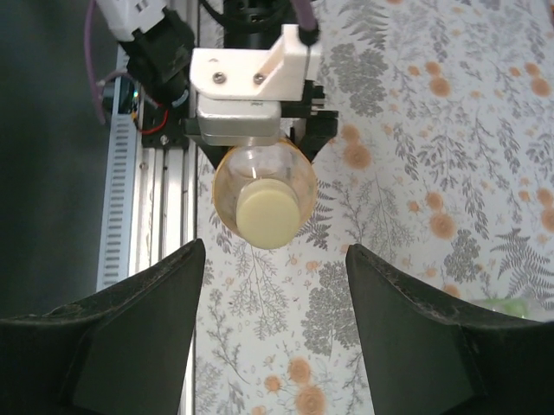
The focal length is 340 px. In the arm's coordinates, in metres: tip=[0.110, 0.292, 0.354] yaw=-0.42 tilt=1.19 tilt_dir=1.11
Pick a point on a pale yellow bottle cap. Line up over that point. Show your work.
Pale yellow bottle cap: at (264, 214)
Going straight down, the gripper lands at: (272, 254)
Offset right in the image ≈ -0.004 m
Offset up in the image ≈ 0.017 m
Image right, in the arm's axes = (cos(yaw), sin(yaw)) = (cos(-0.42), sin(-0.42)) = (0.913, -0.408)
Image up, in the arm's axes = (-sin(yaw), cos(yaw)) = (0.408, 0.913)
Move = offset right · image right + offset up · image up = -0.004 · (0.913, -0.408) + 0.017 · (0.408, 0.913) = (0.003, 0.017) m
Target = tip + move = (0.110, 0.292) + (0.003, 0.017) = (0.113, 0.309) m
Length of the move = √(0.003² + 0.017²) = 0.017 m
Lined up before moving (within 0.02 m)? 0.017 < 0.02, so yes
